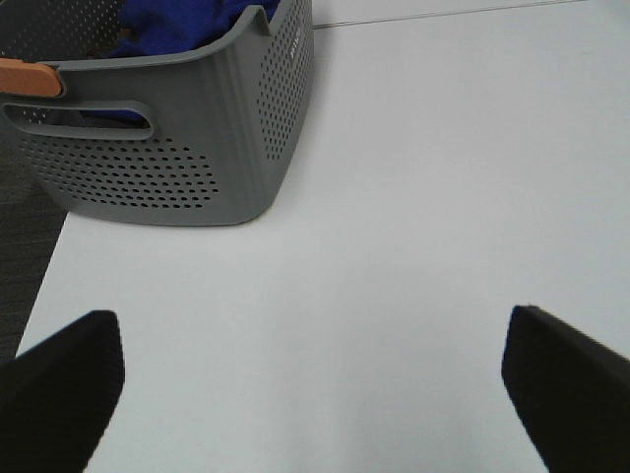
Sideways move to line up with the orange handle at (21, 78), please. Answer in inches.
Left 7.6 inches
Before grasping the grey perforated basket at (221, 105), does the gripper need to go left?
Yes
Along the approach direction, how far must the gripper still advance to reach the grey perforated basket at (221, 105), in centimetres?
26.0 centimetres
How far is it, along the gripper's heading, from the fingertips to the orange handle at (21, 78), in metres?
0.242 metres
